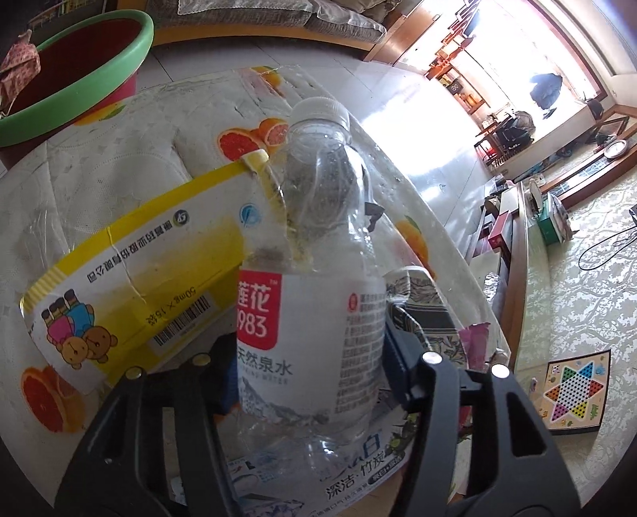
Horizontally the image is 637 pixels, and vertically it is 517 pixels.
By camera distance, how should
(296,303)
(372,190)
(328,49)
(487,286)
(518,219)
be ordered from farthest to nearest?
(328,49)
(518,219)
(487,286)
(372,190)
(296,303)

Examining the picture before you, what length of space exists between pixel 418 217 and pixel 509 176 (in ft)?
9.435

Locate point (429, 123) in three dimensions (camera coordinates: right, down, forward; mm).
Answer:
(917, -1027, 1650)

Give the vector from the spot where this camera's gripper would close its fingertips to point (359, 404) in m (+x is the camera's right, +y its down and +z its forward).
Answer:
(0.014, 0.018, -0.057)

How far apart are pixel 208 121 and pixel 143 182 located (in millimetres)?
73

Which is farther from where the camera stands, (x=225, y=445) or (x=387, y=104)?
(x=387, y=104)

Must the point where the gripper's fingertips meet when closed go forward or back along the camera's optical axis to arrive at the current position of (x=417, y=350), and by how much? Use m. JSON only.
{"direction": "back", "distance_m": 0.048}

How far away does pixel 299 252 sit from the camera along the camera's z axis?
77 mm

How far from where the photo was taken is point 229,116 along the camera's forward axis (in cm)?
17.0

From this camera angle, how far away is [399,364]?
75 mm

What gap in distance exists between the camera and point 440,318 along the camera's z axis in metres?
0.139

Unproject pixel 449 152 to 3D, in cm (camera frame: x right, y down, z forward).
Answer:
(103.3, -75.4, 160.0)

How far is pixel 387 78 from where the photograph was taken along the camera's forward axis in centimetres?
163.6

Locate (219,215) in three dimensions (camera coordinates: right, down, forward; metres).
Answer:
(-0.037, -0.013, 0.088)

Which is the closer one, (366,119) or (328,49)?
(366,119)

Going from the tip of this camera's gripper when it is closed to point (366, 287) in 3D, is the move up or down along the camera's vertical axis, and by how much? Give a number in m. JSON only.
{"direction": "up", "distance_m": 0.025}

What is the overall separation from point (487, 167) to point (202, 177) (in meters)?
3.017

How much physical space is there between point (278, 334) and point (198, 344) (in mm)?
70

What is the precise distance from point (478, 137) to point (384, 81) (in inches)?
72.17

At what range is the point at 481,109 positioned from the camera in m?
2.968

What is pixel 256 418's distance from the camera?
6.6 centimetres

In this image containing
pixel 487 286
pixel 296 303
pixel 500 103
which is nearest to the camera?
pixel 296 303

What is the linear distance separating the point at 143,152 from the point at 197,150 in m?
0.040

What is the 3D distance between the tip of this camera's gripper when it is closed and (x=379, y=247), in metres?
0.092

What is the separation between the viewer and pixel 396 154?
1.129 m

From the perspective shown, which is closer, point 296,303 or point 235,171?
point 296,303

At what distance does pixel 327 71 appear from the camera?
117.3 cm
